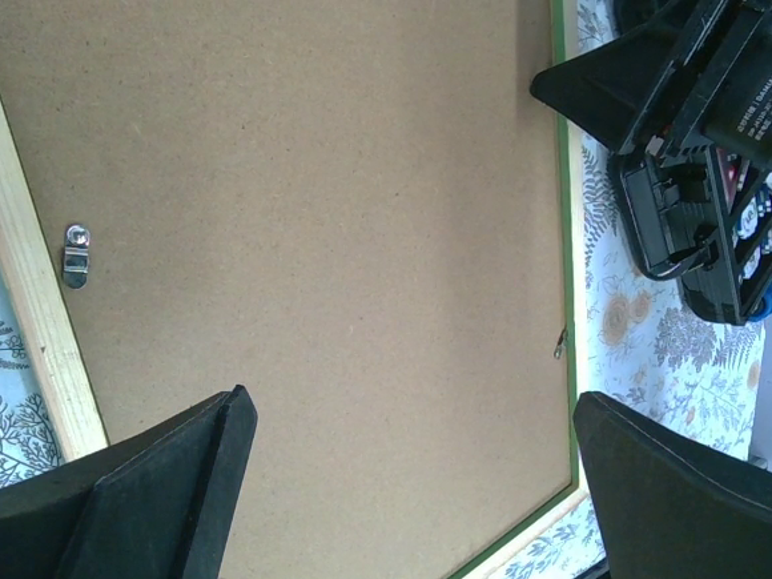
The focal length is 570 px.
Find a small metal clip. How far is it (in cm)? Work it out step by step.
Position in the image: (75, 258)
Opposite edges: (74, 288), (77, 224)
Span in the image = √((77 − 74)² + (288 − 224)²) = 64 px
Actual span ≈ 2.4 cm
Distance from the camera = focal length × actual span ÷ span in the image = 570 × 2.4 ÷ 64 = 21.4 cm
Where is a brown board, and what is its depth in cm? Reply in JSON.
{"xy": [290, 149], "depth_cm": 26.0}
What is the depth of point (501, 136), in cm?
34.5
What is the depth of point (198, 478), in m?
0.11
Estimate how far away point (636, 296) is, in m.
0.51
